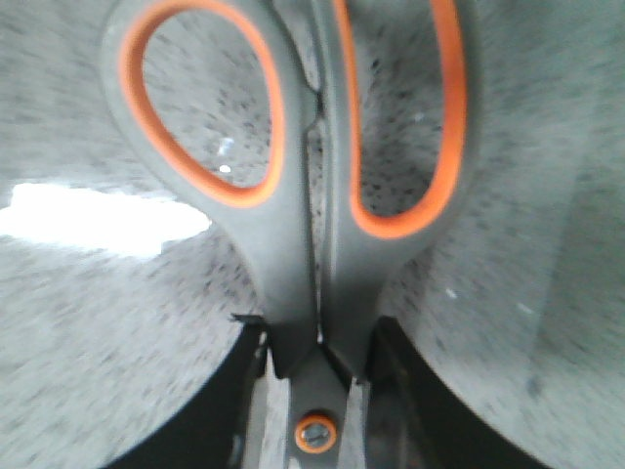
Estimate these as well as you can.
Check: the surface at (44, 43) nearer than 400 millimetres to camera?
yes

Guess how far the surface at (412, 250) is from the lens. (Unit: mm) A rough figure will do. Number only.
106

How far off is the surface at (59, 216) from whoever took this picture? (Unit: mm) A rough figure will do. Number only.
167

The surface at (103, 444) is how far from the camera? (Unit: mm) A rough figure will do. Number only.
183

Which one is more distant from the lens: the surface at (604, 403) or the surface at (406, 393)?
surface at (604, 403)

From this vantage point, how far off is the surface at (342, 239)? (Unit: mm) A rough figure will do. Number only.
100

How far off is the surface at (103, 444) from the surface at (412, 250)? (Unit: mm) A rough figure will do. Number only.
149

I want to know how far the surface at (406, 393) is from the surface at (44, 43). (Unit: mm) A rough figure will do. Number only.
154

